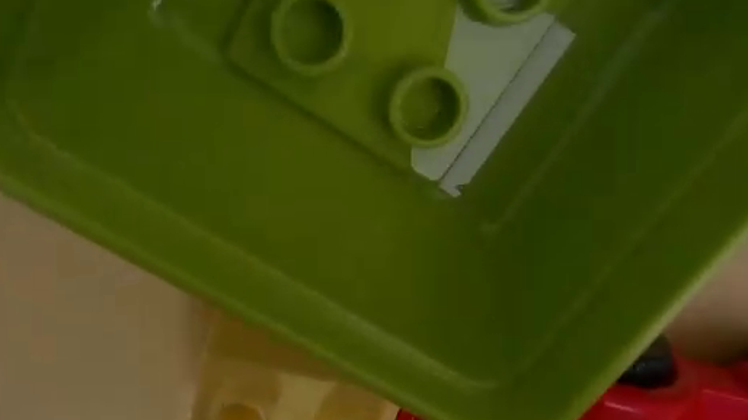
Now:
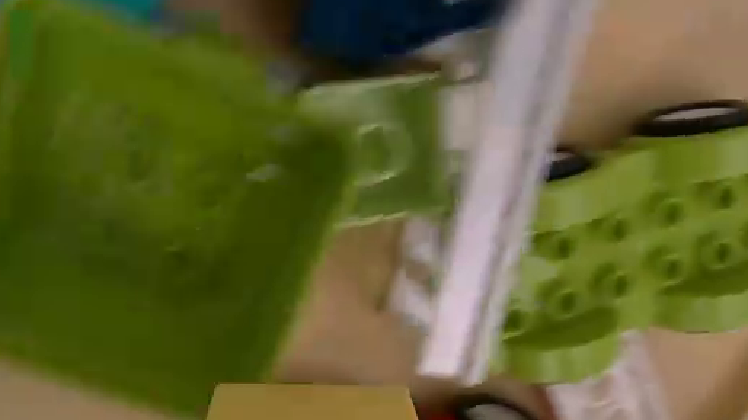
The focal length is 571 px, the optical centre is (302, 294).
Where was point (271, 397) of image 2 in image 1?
moved
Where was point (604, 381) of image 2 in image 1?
out of view
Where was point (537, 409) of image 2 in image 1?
out of view
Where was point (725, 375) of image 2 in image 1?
out of view
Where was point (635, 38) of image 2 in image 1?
out of view
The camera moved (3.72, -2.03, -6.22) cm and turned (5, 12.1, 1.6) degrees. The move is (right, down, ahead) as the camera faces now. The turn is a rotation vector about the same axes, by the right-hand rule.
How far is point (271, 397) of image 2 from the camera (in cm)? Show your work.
Same point in image 1: it moved, so can't triangulate
Estimated depth ≈ 9.1 cm
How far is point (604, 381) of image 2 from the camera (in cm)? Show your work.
Same point in image 1: out of view, so can't triangulate
Estimated depth ≈ 17.9 cm
